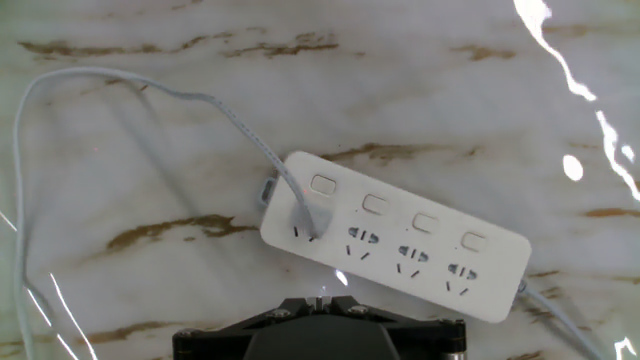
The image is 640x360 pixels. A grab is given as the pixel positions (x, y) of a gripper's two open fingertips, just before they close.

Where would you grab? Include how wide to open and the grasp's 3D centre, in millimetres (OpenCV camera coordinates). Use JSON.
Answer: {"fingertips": [[334, 275], [379, 170]], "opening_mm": 90, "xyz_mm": [26, 29, 358]}

